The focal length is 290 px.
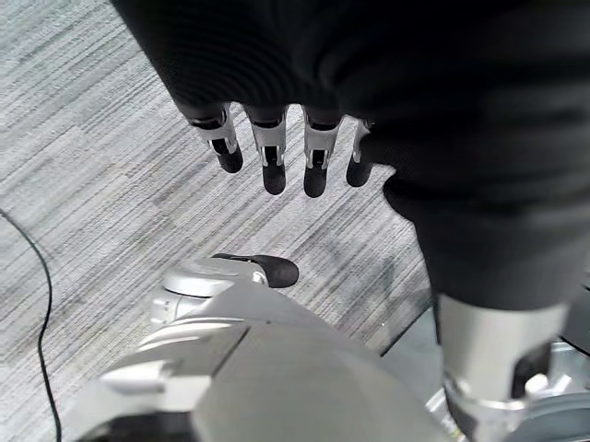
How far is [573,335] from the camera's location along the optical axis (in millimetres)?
357

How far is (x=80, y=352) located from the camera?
0.482 m

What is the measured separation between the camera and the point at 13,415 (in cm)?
46.0

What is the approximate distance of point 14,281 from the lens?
1.519 feet

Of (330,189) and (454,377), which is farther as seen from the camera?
(330,189)

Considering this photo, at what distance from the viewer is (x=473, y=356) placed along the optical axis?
76 mm

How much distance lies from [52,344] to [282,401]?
56.6cm

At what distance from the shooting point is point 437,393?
457mm

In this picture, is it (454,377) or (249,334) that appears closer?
(454,377)

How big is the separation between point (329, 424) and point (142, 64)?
62.8cm

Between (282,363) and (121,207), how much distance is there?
0.512 meters

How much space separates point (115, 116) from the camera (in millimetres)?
504

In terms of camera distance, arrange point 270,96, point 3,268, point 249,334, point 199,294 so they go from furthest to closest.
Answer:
point 3,268 > point 199,294 > point 249,334 > point 270,96

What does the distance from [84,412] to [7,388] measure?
0.540 meters

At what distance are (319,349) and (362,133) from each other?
0.086 m

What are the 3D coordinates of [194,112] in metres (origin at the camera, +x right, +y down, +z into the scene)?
(-0.038, -0.044, 0.102)

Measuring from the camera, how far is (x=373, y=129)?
65 mm

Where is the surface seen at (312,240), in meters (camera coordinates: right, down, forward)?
(0.024, 0.007, 0.581)

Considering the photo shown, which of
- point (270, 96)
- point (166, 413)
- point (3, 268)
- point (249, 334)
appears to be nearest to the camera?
point (270, 96)

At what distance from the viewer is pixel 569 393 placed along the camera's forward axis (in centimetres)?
35.9

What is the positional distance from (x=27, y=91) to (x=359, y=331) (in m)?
0.738

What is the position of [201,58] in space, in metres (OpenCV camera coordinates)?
(-0.024, -0.043, 0.070)

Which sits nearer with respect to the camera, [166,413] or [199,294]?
[166,413]
